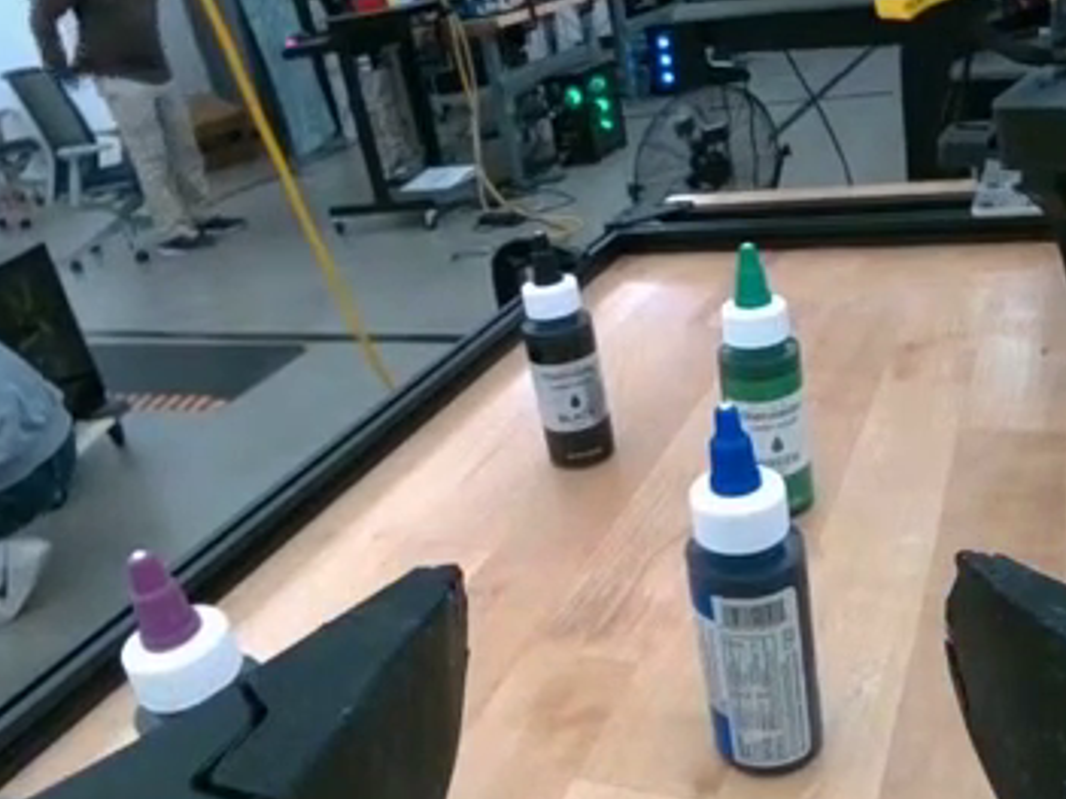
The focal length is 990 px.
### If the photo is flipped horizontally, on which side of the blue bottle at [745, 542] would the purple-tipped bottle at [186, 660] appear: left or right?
right

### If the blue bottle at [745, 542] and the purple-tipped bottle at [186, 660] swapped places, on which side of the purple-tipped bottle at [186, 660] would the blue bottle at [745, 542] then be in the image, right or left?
left

